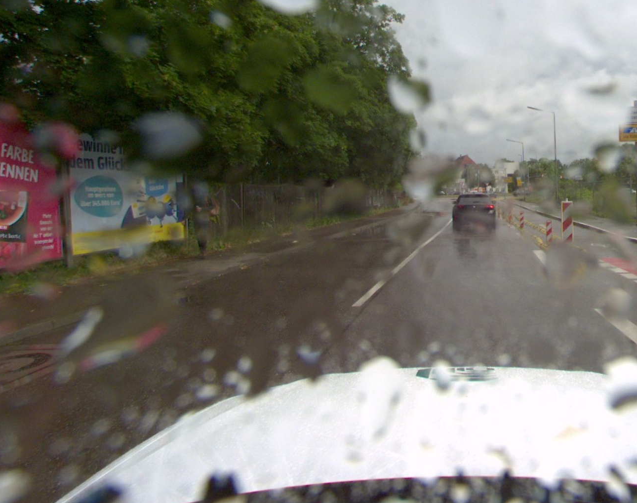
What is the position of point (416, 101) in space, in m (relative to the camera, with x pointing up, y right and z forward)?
(13.37, 8.78, 41.68)

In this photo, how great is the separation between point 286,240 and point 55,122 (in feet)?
28.6

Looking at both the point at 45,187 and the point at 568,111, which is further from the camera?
the point at 568,111

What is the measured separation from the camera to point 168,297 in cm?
930

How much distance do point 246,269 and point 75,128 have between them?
424cm

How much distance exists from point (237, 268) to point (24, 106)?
4.76 metres

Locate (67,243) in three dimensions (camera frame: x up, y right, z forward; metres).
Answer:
(0.26, -4.66, 11.15)

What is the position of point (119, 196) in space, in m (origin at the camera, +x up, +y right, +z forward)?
(1.32, -4.29, 12.46)

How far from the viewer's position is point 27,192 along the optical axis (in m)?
10.4

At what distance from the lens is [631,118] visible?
54.6 ft

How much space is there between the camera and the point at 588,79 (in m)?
17.2

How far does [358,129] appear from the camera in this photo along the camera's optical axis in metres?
23.9

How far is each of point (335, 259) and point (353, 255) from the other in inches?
26.7

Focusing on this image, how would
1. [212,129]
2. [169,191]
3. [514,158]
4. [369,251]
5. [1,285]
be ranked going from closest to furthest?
[1,285] → [212,129] → [369,251] → [169,191] → [514,158]

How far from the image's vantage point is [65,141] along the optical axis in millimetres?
11115

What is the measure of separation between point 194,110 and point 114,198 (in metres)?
3.48

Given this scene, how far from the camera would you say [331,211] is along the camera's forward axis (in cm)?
2532

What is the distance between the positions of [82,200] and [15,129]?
1.92 metres

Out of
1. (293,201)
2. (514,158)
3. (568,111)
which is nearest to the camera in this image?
(568,111)

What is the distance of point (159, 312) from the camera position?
45.2 feet

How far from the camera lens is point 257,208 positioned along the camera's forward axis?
18.9 metres

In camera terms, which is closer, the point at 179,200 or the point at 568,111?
the point at 179,200

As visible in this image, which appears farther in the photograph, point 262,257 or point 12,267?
point 262,257
